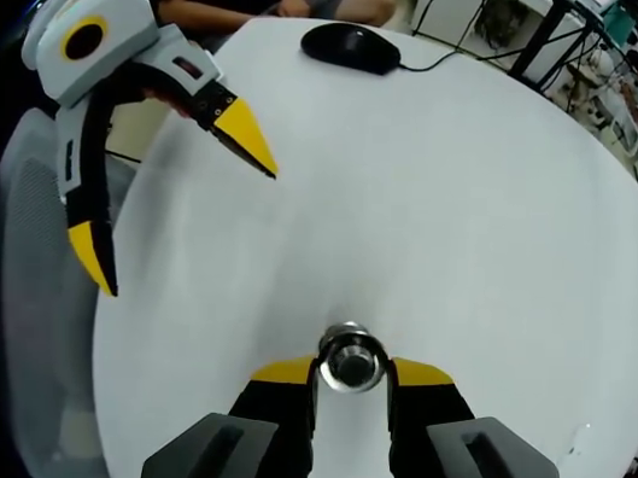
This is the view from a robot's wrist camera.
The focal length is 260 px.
How far is point [515, 280] from me, looking through this camera? Give it in mm. Leave out the unit. Answer: 173
How far is point [212, 312] from me, looking through this camera? Give it in mm. Leave out the unit. Answer: 181
How far is point [128, 298] from me, looking through this camera? Give it in mm. Leave out the unit. Answer: 186
How far is point [328, 176] from me, looking through this camera? Give it in mm. Leave out the unit. Answer: 201
How far is point [375, 192] from me, looking through this camera? Give it in mm. Leave out the unit. Answer: 196
